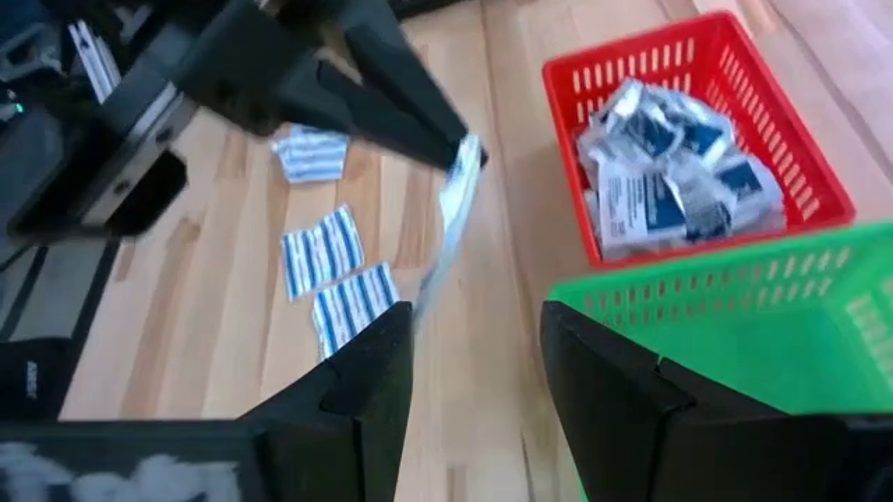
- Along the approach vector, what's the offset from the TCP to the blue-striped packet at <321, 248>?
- Around 0.232 m forward.
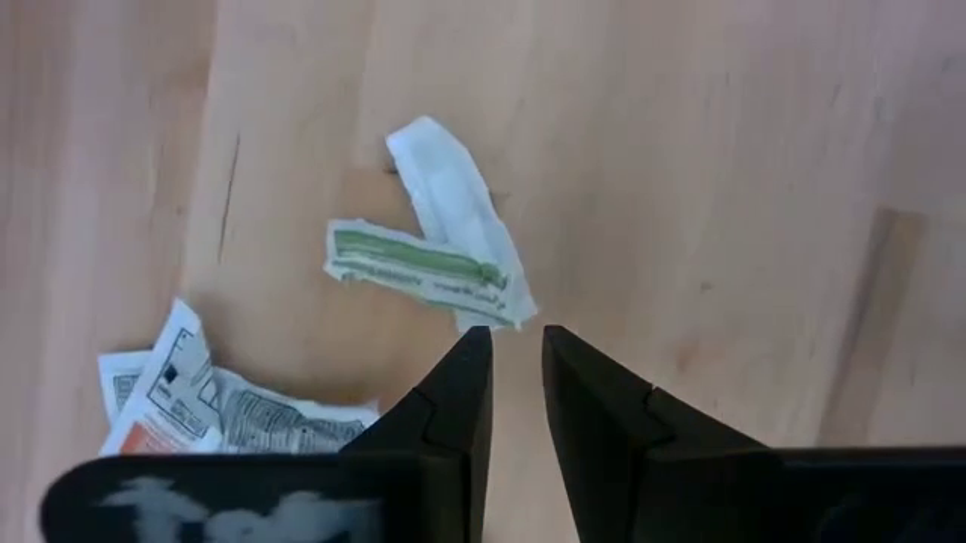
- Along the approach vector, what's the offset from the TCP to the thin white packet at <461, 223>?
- Around 0.028 m forward.
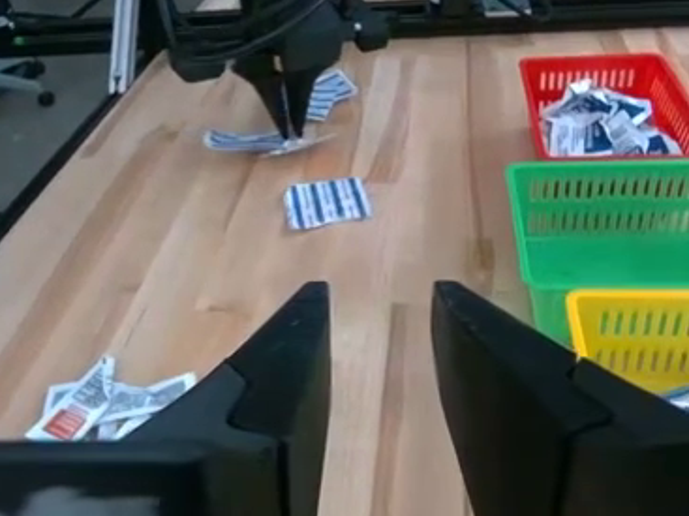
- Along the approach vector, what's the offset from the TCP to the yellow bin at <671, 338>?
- Around 0.172 m forward.
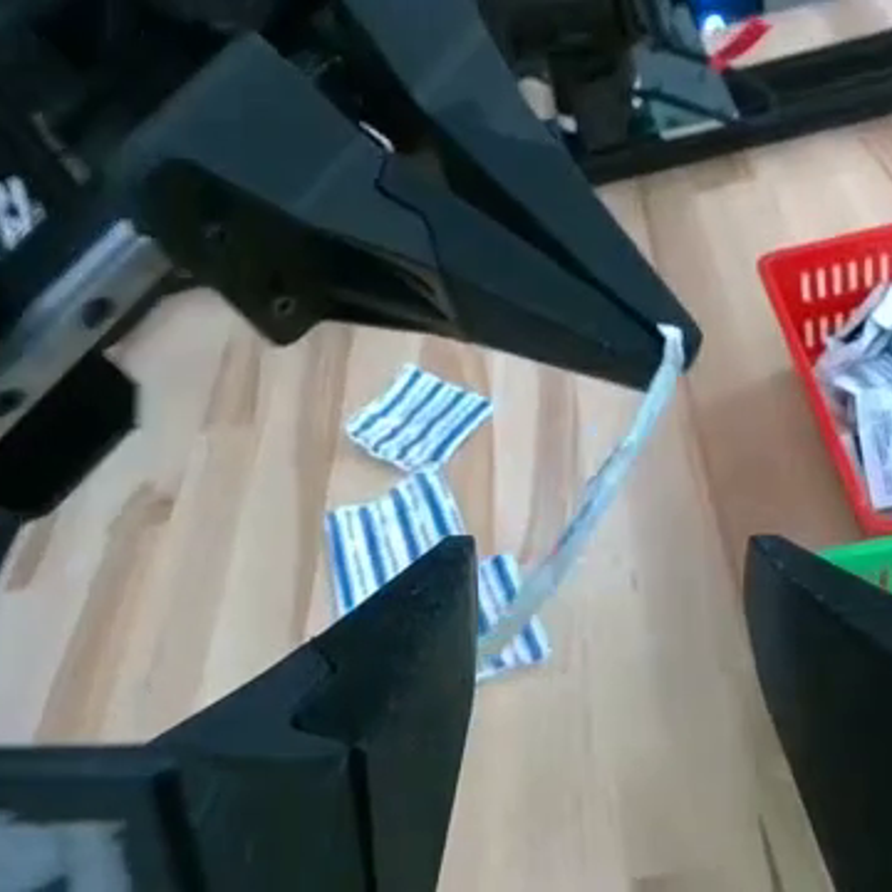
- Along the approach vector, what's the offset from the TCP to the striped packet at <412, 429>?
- Around 0.299 m forward.
